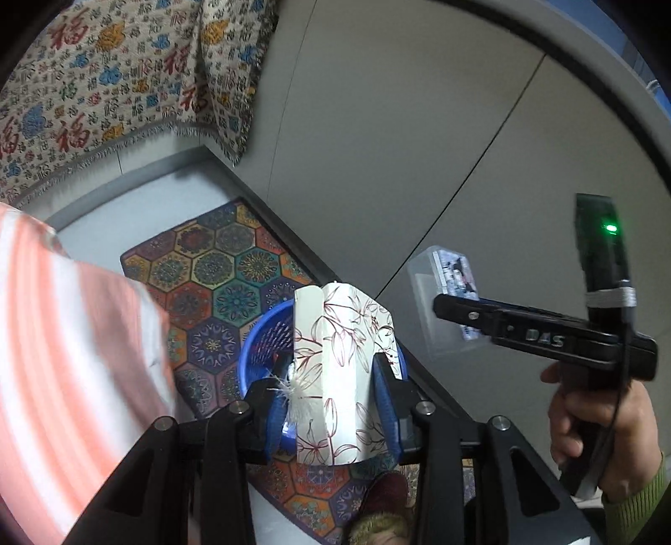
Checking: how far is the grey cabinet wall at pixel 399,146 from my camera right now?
34.8 centimeters
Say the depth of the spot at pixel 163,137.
65.2 centimeters
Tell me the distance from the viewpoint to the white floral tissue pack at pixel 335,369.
9.7 centimeters
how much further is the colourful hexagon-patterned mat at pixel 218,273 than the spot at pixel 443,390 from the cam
11.2 centimeters
